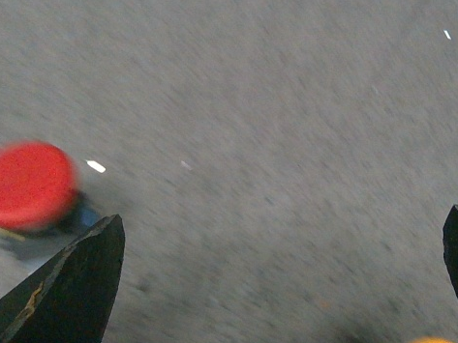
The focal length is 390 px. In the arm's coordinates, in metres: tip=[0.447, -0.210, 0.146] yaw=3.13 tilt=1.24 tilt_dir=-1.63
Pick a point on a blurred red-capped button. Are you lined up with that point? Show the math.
Blurred red-capped button: pixel (22, 185)
Spot straight below the gripper: (219, 341)
Offset right in the picture ≈ -0.086 m
Offset up in the picture ≈ 0.033 m
Picture right, in the arm's axes = (cos(yaw), sin(yaw)) = (cos(3.13), sin(3.13)) = (-1.000, 0.012)
Picture up, in the arm's axes = (-sin(yaw), cos(yaw)) = (-0.012, -1.000)
Move = offset right * picture right + offset up * picture up = -0.086 * (-1.000, 0.012) + 0.033 * (-0.012, -1.000) = (0.086, -0.034) m
New position = tip + move = (0.447, -0.210) + (0.086, -0.034) = (0.533, -0.244) m
Distance to move = sqrt(0.086^2 + (-0.034)^2) = 0.092 m
Lined up (within 0.02 m)? 0.092 >= 0.02, so no
